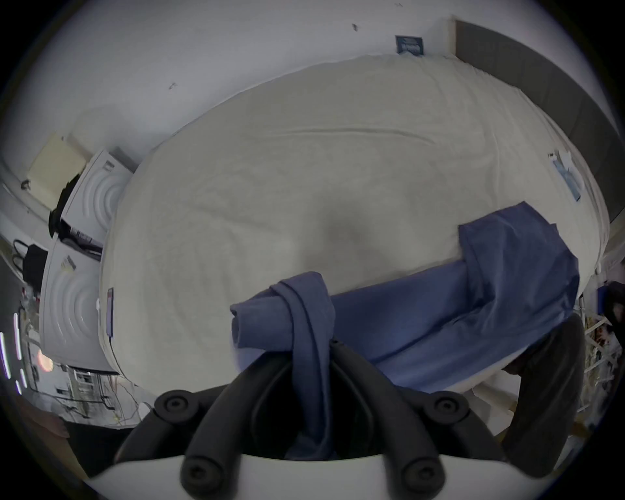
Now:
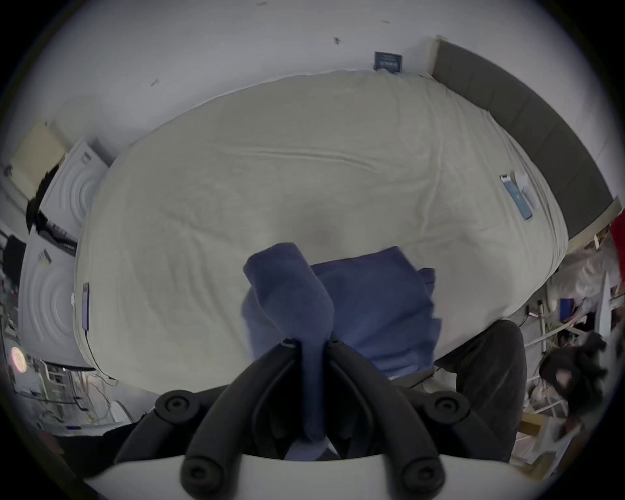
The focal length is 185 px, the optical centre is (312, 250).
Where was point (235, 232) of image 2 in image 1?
[280, 219]
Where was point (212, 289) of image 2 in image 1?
[252, 290]
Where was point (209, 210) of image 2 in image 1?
[245, 197]
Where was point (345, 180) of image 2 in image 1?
[406, 155]
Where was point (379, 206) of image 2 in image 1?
[448, 183]
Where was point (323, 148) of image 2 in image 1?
[372, 124]
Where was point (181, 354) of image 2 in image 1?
[213, 368]
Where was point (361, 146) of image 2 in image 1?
[413, 121]
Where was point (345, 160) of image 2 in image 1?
[400, 135]
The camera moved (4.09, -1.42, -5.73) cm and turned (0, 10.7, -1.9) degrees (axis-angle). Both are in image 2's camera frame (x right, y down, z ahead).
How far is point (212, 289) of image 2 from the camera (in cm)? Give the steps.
In image 1: (252, 290)
Lens distortion: too large to triangulate
Depth ≈ 26.7 cm
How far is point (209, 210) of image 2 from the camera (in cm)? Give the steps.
In image 1: (245, 197)
Lens distortion: too large to triangulate
Depth ≈ 32.1 cm
